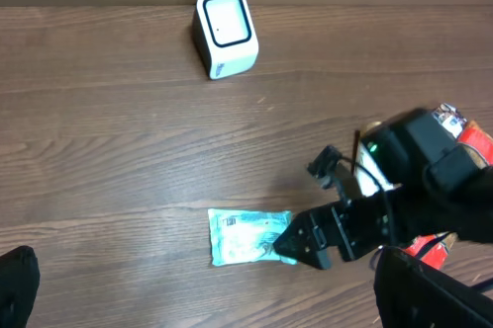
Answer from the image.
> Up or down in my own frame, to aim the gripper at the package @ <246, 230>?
Down.
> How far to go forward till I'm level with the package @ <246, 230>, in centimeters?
31.6 centimeters.
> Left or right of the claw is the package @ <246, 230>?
Right.
